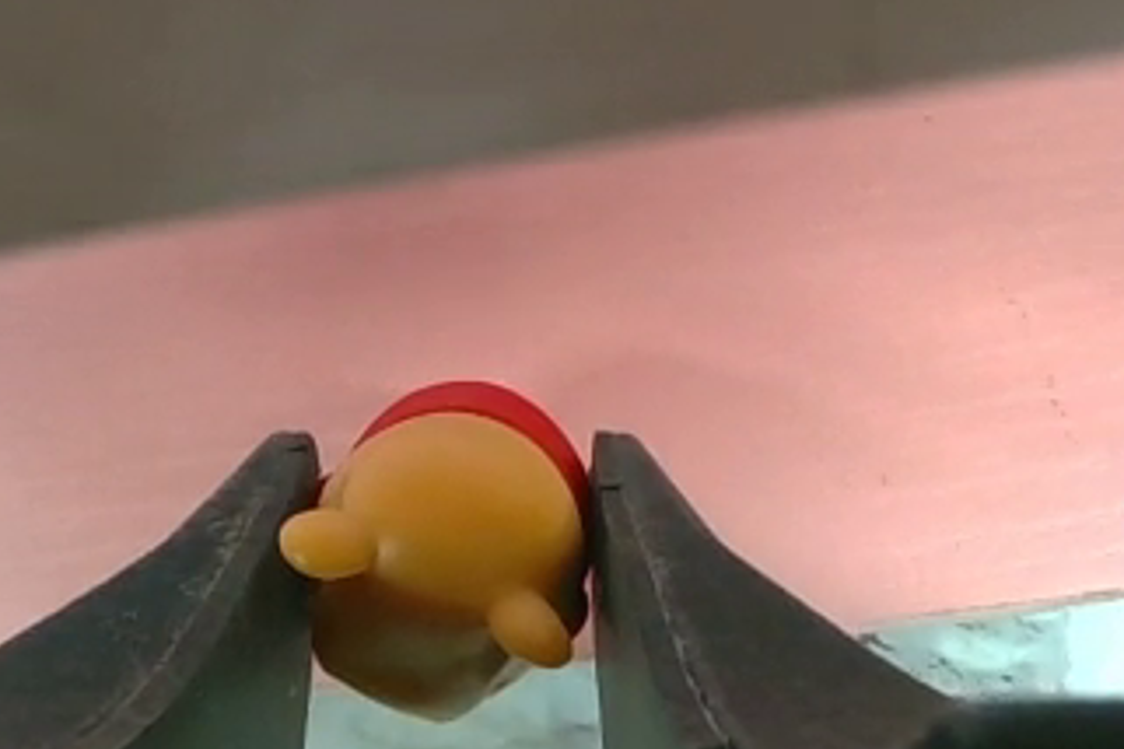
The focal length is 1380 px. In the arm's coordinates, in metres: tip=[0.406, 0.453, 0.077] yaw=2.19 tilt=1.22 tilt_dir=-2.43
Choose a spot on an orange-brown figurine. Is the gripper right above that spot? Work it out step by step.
Orange-brown figurine: at (446, 558)
Going straight down, the gripper lands at: (457, 465)
Error right in the picture ≈ 0.006 m
Error up in the picture ≈ -0.013 m
Picture right, in the arm's axes = (cos(yaw), sin(yaw)) = (cos(2.19), sin(2.19)) = (-0.580, 0.814)
Picture up, in the arm's axes = (-sin(yaw), cos(yaw)) = (-0.814, -0.580)
Move = error right * picture right + error up * picture up = 0.006 * (-0.580, 0.814) + (-0.013) * (-0.814, -0.580) = (0.007, 0.012) m
Target = tip + move = (0.406, 0.453) + (0.007, 0.012) = (0.413, 0.465) m
Distance to move = sqrt(0.007^2 + 0.012^2) = 0.014 m
Lined up (within 0.02 m)? 0.014 < 0.02, so yes
